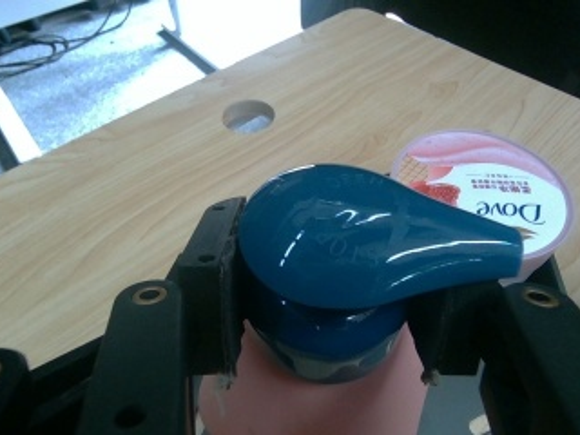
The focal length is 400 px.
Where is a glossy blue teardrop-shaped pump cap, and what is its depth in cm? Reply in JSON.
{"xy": [352, 243], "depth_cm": 7.7}
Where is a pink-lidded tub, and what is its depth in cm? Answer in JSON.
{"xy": [464, 167], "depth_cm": 22.2}
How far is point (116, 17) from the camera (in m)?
1.780
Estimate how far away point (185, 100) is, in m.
0.391
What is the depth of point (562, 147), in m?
0.336
